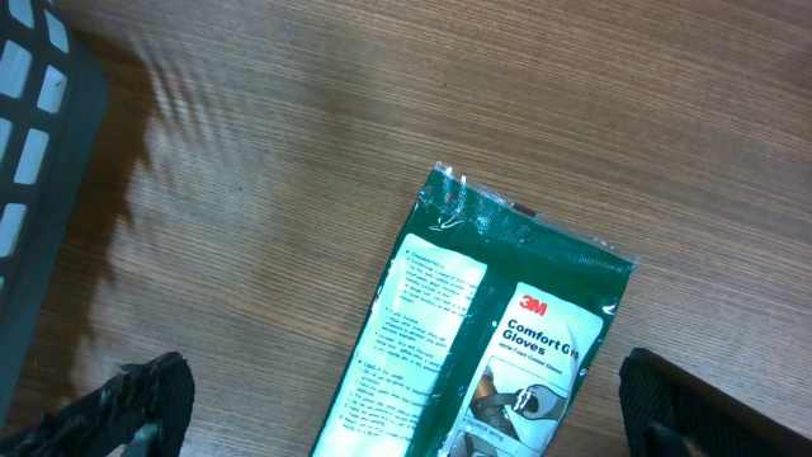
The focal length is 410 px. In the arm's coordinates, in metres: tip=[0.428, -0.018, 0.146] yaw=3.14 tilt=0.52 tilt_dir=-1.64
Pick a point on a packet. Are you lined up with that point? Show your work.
Packet: pixel (503, 286)
Where the gripper would land: (396, 303)
Error right in the image: about 0.063 m
Error up in the image: about 0.010 m
Image right, in the arm's axes = (cos(yaw), sin(yaw)) = (cos(3.14), sin(3.14)) = (-1.000, 0.002)
Image up, in the arm's axes = (-sin(yaw), cos(yaw)) = (-0.002, -1.000)
Move = error right * image right + error up * image up = 0.063 * (-1.000, 0.002) + 0.010 * (-0.002, -1.000) = (-0.063, -0.010) m
New position = tip + move = (0.428, -0.018) + (-0.063, -0.010) = (0.365, -0.028) m
Length of the move = sqrt((-0.063)^2 + (-0.010)^2) = 0.064 m
Lined up (within 0.02 m)? 0.064 >= 0.02, so no
